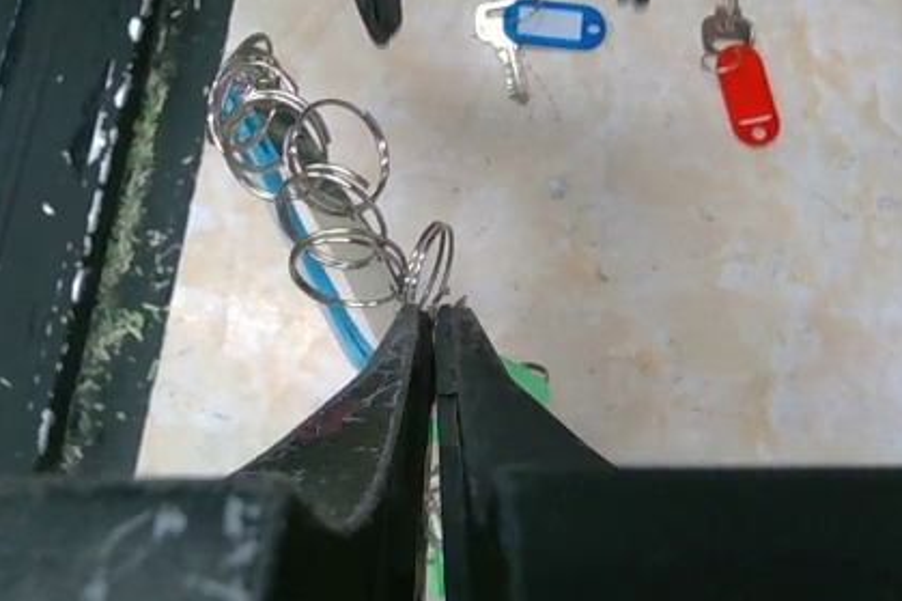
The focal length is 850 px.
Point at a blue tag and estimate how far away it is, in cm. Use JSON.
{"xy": [537, 22], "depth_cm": 39.6}
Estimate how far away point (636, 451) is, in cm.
34.9
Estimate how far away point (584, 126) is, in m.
0.385
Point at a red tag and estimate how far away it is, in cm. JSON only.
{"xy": [743, 76], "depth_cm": 38.5}
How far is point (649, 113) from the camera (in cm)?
38.6
